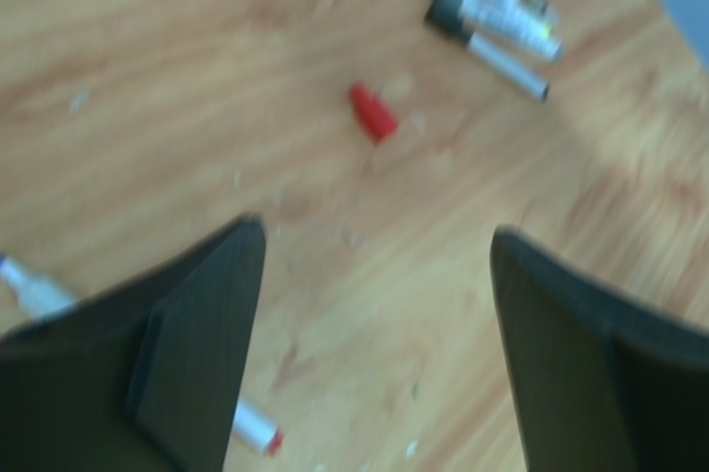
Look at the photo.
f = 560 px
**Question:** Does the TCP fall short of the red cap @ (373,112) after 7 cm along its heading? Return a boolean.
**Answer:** true

